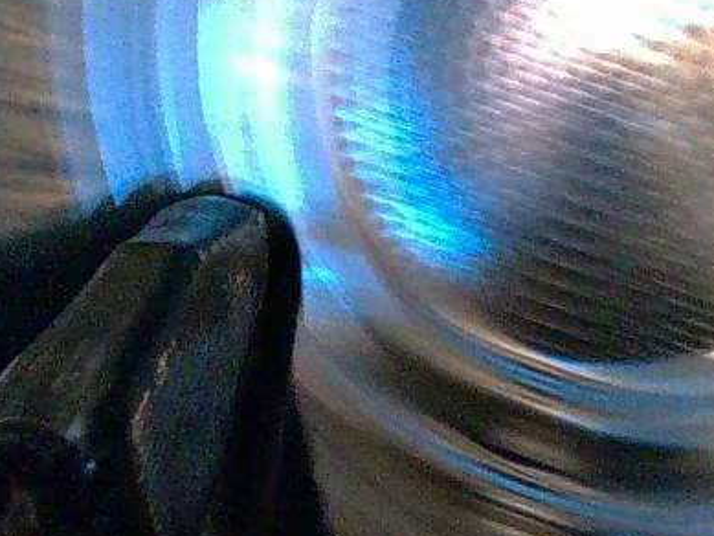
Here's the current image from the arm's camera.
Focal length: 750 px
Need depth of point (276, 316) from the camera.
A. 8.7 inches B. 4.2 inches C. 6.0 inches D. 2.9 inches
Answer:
B. 4.2 inches
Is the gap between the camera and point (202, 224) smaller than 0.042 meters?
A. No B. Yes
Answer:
A. No
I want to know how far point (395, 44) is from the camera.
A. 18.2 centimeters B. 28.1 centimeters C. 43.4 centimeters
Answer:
C. 43.4 centimeters
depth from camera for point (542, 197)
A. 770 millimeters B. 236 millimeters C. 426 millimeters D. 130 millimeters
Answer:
C. 426 millimeters
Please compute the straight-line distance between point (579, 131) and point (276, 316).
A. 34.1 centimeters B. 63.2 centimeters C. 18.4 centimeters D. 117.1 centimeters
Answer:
A. 34.1 centimeters
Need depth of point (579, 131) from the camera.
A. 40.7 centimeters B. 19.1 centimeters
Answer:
A. 40.7 centimeters
